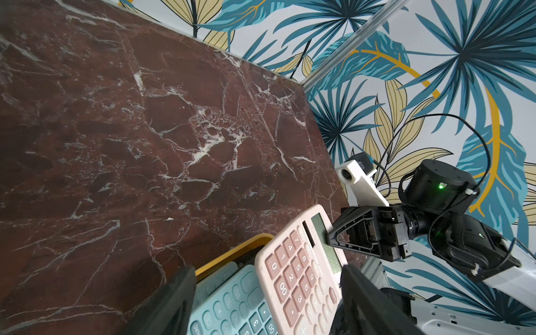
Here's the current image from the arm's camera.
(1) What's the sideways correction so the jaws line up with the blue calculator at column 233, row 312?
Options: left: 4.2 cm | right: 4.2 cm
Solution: left: 4.2 cm
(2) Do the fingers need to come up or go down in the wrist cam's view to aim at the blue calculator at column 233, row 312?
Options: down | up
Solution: down
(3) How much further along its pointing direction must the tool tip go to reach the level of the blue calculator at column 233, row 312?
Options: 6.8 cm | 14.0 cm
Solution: 6.8 cm
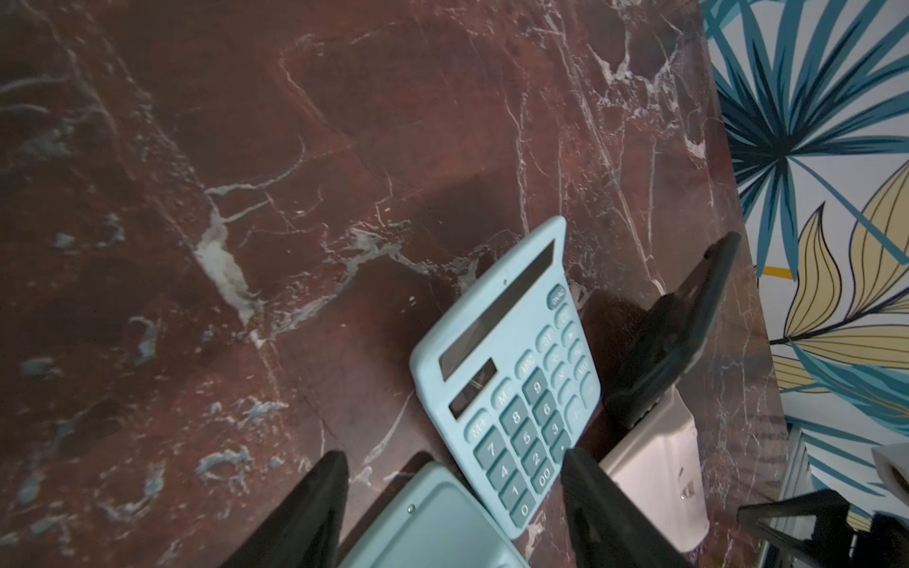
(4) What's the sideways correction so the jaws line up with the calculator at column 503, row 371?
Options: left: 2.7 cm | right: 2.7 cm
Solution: right: 2.7 cm
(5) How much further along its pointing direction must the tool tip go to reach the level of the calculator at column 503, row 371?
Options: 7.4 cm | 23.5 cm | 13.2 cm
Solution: 7.4 cm
